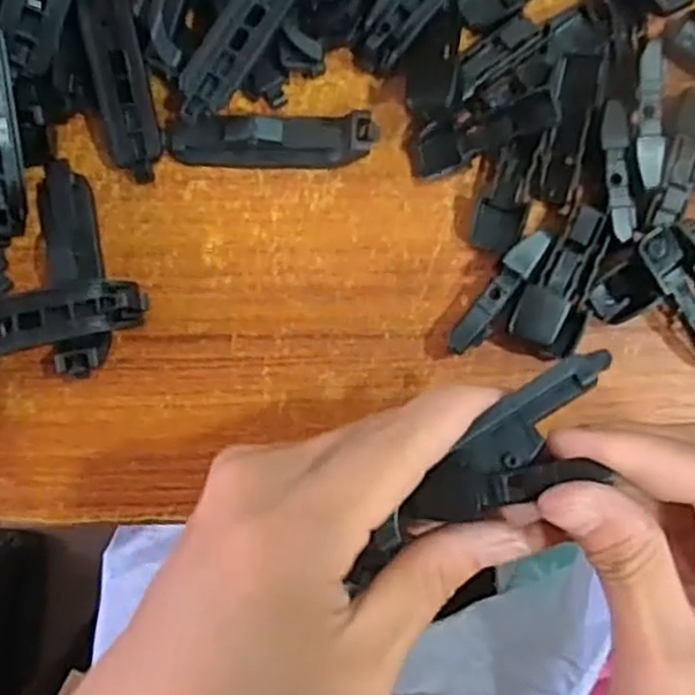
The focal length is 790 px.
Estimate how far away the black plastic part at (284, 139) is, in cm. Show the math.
Edges: (166, 145), (376, 138)
Actual size: about 7.3 cm
Size in pixels = sqrt((376 - 166)^2 + (145 - 138)^2) = 210 px
Distance from the camera = focal length * actual size / size in pixels = 790 * 7.3 / 210 = 27.5 cm
